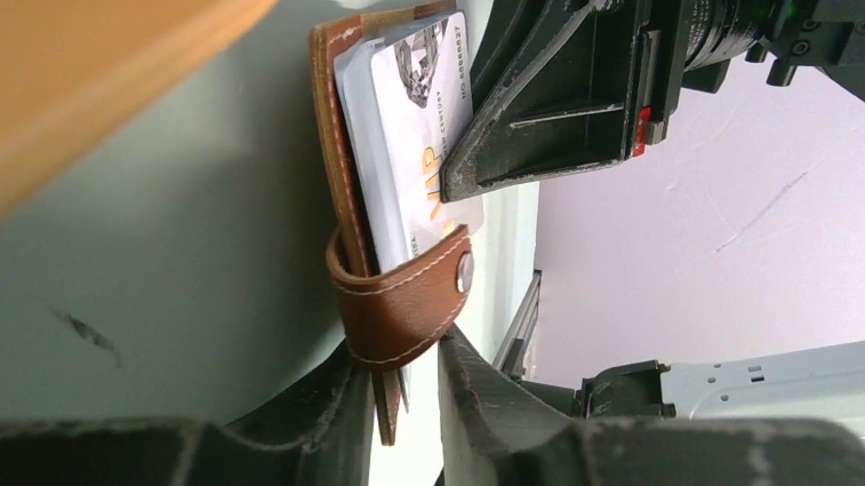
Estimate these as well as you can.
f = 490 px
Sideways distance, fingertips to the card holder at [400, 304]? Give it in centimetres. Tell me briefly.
0.1 centimetres left to line up with the card holder.
